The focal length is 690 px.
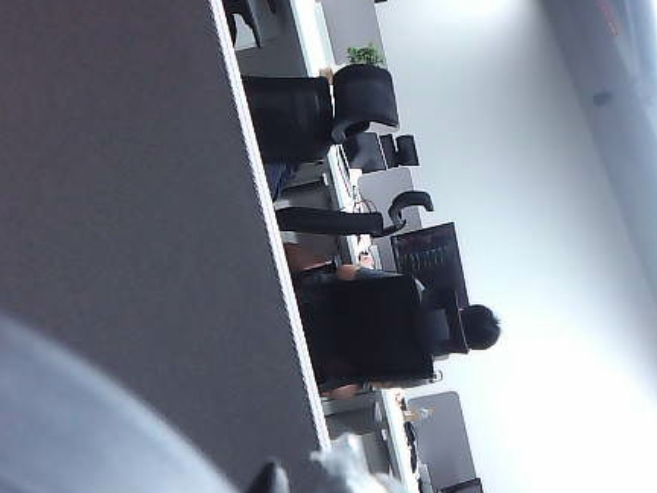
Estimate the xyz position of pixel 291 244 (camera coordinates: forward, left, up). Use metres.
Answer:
(3.354, 0.179, 0.012)

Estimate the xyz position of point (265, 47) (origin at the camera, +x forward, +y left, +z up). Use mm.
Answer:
(3052, 281, 883)

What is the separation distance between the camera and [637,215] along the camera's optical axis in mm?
3861

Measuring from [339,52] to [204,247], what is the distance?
3.542m

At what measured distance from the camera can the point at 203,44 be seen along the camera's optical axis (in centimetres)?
31.4

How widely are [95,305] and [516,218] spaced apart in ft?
12.672

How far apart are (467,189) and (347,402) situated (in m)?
1.415

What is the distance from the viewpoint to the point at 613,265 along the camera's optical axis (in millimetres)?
3861

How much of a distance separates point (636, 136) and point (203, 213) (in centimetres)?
407.5

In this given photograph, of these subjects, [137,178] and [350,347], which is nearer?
[137,178]

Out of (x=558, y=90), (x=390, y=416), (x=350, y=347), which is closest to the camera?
(x=350, y=347)

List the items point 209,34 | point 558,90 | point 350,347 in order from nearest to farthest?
1. point 209,34
2. point 350,347
3. point 558,90

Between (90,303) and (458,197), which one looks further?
(458,197)

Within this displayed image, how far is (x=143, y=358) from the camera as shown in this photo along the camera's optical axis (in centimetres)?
34.5

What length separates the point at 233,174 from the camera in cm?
32.4

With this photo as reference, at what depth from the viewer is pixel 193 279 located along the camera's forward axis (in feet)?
1.100

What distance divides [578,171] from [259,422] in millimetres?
3959

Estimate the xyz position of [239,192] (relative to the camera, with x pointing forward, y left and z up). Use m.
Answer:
(0.326, 0.042, 0.025)

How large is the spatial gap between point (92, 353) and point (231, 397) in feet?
0.232

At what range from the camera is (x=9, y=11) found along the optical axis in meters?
0.317

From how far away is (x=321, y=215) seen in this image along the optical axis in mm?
2425

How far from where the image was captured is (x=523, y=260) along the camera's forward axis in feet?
13.001

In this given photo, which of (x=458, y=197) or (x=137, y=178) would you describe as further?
(x=458, y=197)
